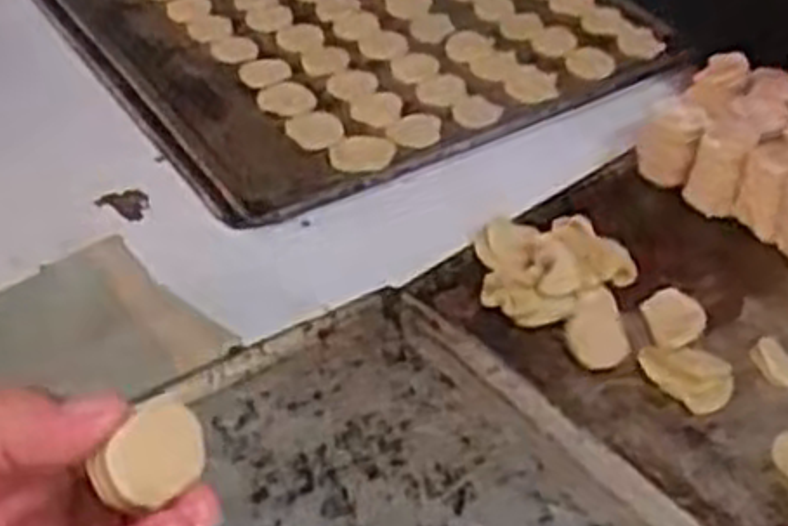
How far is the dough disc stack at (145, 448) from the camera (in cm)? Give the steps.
Endpoints: (193, 411), (108, 508)
Actual size ~ 3.5 cm
Size in pixels = sqrt((193 - 108)**2 + (508 - 411)**2) = 129 px
Focal length ~ 1240 px
Distance from the camera = focal length * actual size / size in pixels = 1240 * 3.5 / 129 = 33.6 cm
